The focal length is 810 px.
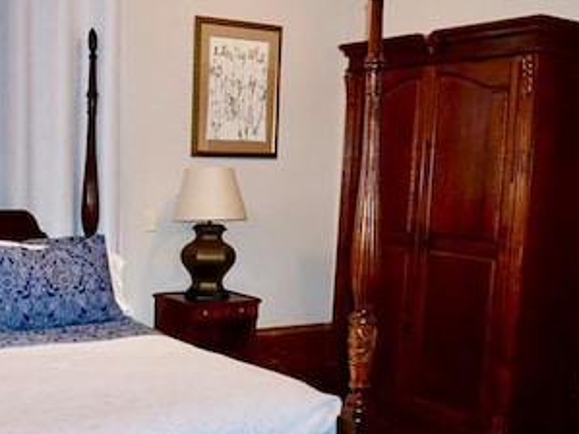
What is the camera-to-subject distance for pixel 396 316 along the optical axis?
13.9 ft

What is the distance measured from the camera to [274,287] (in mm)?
5016

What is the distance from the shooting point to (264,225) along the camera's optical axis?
16.2 ft

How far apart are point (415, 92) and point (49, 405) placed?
260 centimetres

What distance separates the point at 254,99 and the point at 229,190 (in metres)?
0.81

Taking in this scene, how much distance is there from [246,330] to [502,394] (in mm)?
1339

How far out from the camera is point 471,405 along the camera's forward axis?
12.6 feet

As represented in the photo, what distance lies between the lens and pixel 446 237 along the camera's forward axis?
4.00 m

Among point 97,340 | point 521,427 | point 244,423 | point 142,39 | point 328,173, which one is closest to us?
point 244,423

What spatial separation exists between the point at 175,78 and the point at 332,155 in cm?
120

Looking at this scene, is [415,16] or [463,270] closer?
[463,270]

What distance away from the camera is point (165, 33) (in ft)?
14.7

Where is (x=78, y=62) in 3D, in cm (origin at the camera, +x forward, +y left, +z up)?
(407, 107, 79)

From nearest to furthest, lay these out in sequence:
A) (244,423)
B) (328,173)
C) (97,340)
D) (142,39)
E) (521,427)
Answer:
(244,423) → (97,340) → (521,427) → (142,39) → (328,173)

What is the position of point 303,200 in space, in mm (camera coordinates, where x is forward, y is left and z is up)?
(5119, -76, 101)

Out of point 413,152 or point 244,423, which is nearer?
point 244,423

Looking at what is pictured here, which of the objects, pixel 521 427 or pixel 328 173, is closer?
pixel 521 427

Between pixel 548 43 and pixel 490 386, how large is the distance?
151 cm

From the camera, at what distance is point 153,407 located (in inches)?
90.2

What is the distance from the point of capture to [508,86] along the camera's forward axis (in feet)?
12.2

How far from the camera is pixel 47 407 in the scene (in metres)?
2.20

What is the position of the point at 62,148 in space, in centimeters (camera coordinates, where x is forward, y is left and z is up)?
(398, 114, 35)

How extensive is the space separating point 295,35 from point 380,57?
2456 mm
